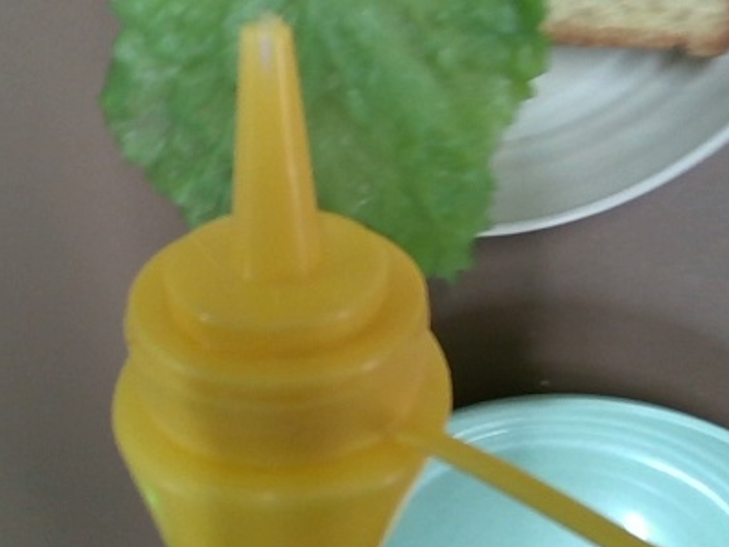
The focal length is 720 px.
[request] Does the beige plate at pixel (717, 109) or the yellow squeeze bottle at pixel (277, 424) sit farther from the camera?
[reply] the beige plate
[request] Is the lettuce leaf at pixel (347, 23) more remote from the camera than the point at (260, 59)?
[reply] yes
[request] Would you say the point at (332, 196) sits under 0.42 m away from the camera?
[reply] yes
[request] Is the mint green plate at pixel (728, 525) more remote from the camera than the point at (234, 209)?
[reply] yes
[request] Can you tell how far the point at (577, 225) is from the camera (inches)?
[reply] about 8.5 in
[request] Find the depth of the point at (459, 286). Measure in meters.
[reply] about 0.228 m
